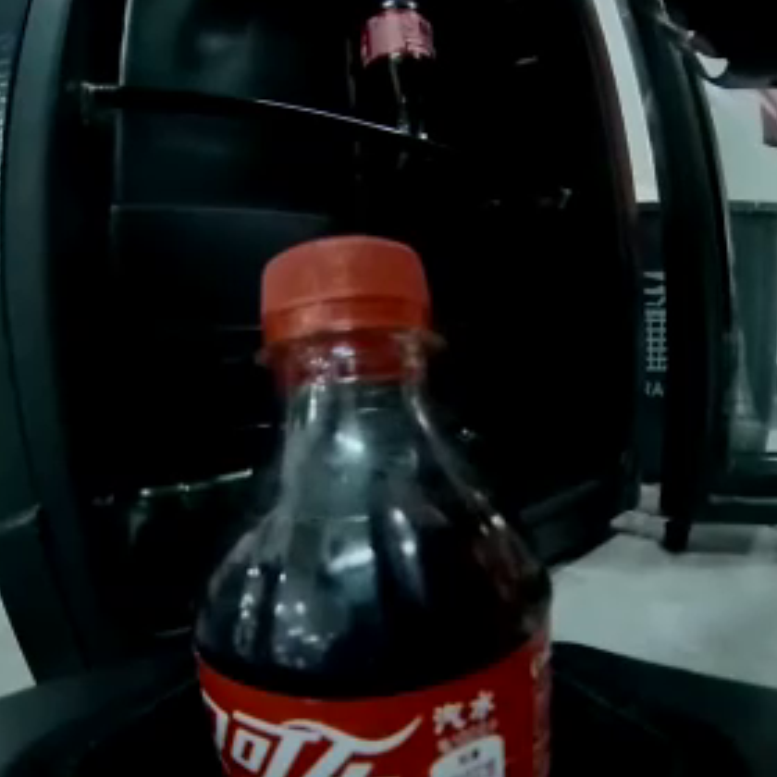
Question: How long is the red cap located at 331,284 at its longest point?
Options: 10.7 cm | 6.9 cm | 4.4 cm
Answer: 4.4 cm

Question: Give the 3D distance separating the dark plastic soda bottle located at 373,631 and the red cap located at 331,284.
Options: 4.0 cm | 8.1 cm | 16.6 cm
Answer: 8.1 cm

Question: How far off is the red cap located at 331,284 from whoever took this picture?
Options: 20.0 cm | 5.1 cm | 39.5 cm | 10.2 cm
Answer: 10.2 cm

